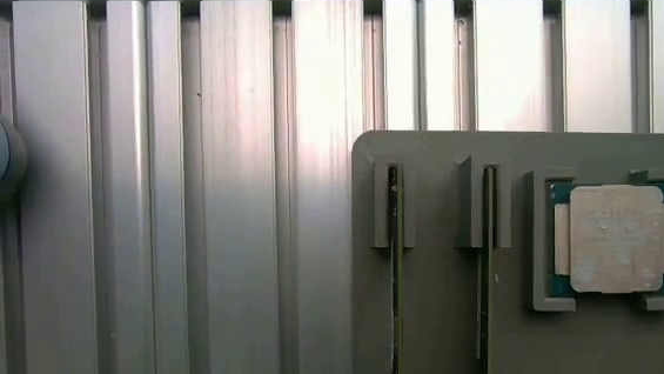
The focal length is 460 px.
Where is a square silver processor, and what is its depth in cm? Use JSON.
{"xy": [619, 222], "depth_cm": 18.3}
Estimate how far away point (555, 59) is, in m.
0.21
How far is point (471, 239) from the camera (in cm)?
17.4
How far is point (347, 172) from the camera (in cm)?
20.1
